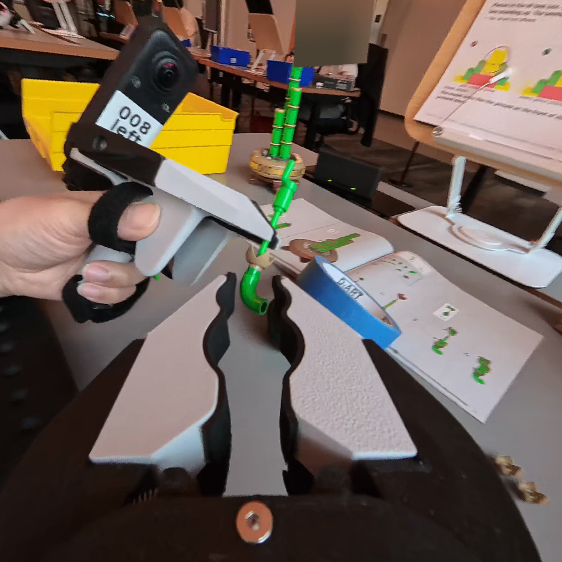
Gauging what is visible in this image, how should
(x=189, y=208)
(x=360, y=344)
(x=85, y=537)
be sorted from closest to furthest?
(x=85, y=537), (x=360, y=344), (x=189, y=208)

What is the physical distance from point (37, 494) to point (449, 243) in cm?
55.7

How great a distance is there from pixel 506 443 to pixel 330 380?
239 millimetres

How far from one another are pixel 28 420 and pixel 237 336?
0.154 metres

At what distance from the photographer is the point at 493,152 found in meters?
0.420

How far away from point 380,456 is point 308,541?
0.024 m

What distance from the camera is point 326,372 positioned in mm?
83

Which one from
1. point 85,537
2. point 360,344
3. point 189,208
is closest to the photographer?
point 85,537

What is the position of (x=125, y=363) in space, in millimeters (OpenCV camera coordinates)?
(-43, 23, 81)

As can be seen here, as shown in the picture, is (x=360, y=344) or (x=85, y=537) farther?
(x=360, y=344)

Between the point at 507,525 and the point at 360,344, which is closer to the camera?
the point at 507,525

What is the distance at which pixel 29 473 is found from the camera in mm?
55

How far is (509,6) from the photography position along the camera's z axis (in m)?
0.436

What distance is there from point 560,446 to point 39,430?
35.6cm

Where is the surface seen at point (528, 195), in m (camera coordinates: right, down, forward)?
(2.653, -0.893, 3.688)

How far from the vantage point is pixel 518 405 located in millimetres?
270

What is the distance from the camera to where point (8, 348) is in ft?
0.639

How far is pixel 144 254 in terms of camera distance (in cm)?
16.7

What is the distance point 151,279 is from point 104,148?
17.3 cm

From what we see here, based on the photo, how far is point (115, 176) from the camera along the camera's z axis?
184 millimetres

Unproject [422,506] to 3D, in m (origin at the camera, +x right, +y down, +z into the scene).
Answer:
(0.025, 0.040, 0.055)

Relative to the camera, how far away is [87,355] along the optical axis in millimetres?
225
